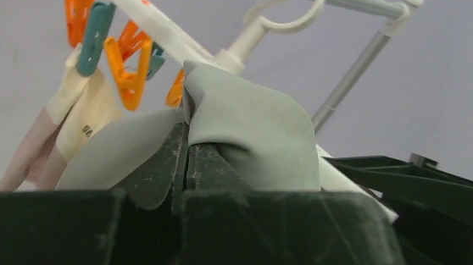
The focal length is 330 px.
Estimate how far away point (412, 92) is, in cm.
65.0
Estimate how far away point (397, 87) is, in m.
0.662
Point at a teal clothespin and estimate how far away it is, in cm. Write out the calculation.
Position in the image: (102, 13)
Edge pixels: (82, 75), (105, 3)
Size in the image = √((105 - 82)² + (75 - 3)²) = 76 px
Actual size ≈ 5.6 cm
Distance = focal length × actual size / size in the image = 330 × 5.6 / 76 = 24.3 cm
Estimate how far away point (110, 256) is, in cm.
3.5
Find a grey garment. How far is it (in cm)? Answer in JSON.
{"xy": [262, 131], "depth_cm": 12.8}
